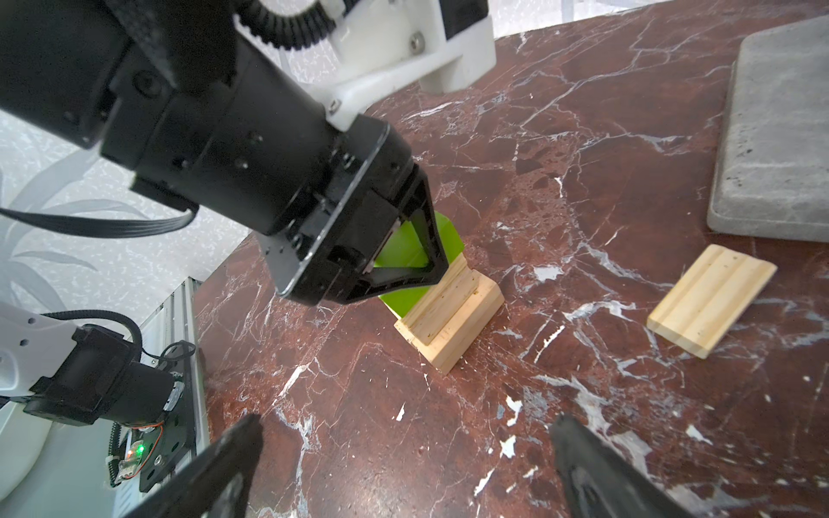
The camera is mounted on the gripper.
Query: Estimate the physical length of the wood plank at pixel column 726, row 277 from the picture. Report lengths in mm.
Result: About 63 millimetres.
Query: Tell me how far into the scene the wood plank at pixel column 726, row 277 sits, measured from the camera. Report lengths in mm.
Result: About 166 millimetres.
